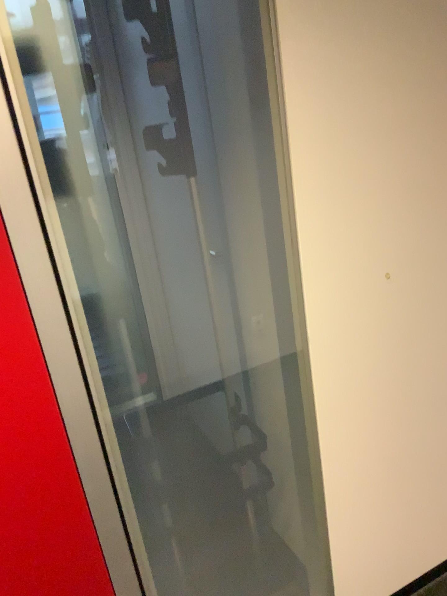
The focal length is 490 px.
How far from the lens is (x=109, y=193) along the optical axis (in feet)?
7.92

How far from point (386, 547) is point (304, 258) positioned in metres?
0.92

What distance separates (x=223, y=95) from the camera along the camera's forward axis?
125 centimetres

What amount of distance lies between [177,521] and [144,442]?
559 mm

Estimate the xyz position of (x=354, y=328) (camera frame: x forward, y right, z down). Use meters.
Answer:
(1.15, 0.30, 0.09)

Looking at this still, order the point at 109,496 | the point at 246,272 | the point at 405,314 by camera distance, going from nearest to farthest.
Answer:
1. the point at 109,496
2. the point at 405,314
3. the point at 246,272

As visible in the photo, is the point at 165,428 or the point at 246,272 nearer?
the point at 246,272

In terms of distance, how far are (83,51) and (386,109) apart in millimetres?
1765

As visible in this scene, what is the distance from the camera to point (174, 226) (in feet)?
6.83

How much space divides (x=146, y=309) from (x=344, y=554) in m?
1.65

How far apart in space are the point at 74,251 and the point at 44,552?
0.59 meters

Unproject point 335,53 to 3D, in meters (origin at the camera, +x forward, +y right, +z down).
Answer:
(0.96, 0.22, -0.46)

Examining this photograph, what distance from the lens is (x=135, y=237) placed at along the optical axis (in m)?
2.50

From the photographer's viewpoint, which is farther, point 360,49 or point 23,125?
point 360,49

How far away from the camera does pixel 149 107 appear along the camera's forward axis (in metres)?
1.99

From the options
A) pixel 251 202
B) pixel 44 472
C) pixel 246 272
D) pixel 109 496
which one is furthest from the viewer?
pixel 246 272

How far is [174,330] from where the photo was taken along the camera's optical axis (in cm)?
244

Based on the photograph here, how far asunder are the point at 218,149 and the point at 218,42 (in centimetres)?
26

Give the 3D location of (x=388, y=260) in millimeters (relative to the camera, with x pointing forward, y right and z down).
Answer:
(1146, 386, -71)

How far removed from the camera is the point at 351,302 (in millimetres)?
1125

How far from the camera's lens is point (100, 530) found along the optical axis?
98 cm

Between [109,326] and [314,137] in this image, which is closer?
[314,137]

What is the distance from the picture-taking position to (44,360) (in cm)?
85
